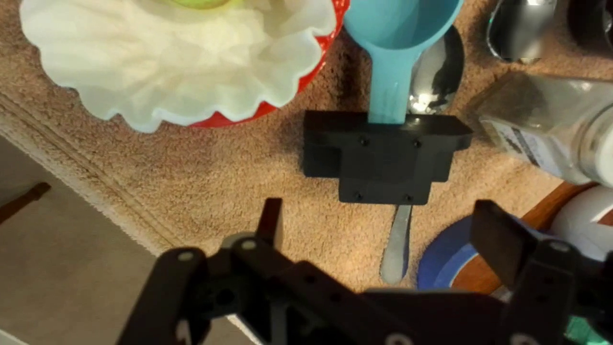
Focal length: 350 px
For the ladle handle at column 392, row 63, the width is 0.9 inches.
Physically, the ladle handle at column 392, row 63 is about 1.6 inches in length.
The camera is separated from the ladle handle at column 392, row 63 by 7.8 inches.
